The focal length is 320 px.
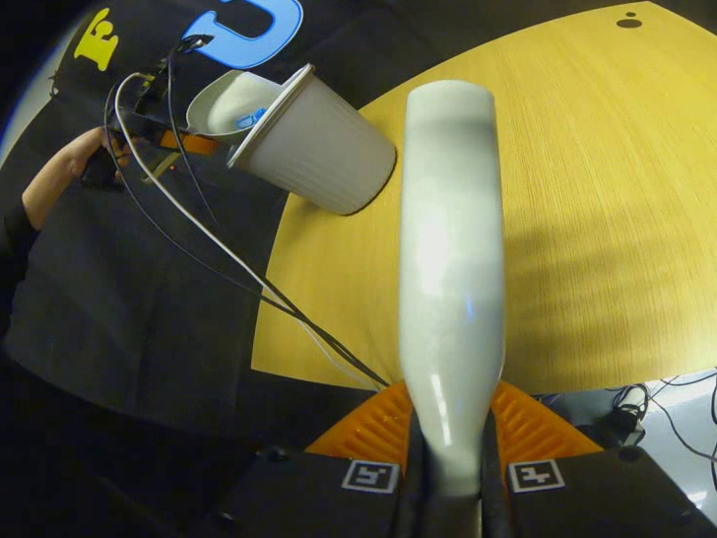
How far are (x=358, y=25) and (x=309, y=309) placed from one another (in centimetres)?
71.3

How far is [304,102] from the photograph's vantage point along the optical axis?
14.92 inches

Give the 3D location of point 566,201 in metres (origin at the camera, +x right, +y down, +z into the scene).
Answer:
(0.212, -0.080, 0.266)

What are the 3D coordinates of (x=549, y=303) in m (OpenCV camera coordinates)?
(0.175, 0.040, 0.252)

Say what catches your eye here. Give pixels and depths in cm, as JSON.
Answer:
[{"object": "white broom", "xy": [449, 258], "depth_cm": 9.6}]

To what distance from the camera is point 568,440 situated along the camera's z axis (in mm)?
69

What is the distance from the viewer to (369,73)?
0.664 meters

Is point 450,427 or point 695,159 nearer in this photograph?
point 450,427

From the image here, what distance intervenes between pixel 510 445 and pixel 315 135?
44.7 centimetres

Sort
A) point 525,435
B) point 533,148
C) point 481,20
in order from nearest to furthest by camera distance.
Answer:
point 525,435 < point 533,148 < point 481,20

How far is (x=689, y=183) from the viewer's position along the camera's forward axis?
0.521 ft

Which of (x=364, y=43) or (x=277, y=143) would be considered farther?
(x=364, y=43)

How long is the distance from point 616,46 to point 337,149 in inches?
20.03

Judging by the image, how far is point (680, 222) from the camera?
0.541ft

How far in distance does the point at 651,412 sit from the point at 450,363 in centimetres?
105.3

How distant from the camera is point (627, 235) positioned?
0.206 m

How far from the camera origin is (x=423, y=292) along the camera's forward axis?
0.323 feet

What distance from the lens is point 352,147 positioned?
45.0 cm
